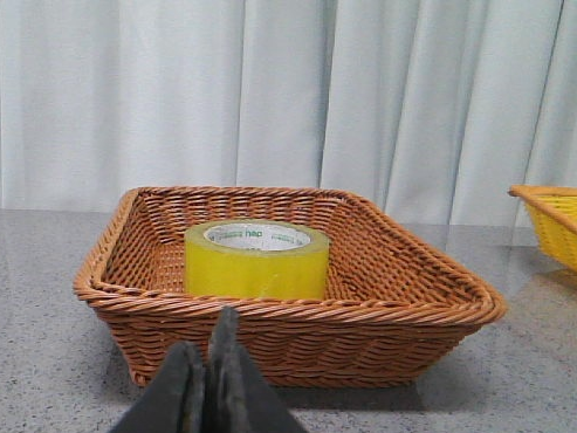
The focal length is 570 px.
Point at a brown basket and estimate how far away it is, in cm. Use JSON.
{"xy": [289, 314], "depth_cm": 29.4}
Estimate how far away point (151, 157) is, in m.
0.773
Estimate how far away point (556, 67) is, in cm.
74.9
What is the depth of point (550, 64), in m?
0.751
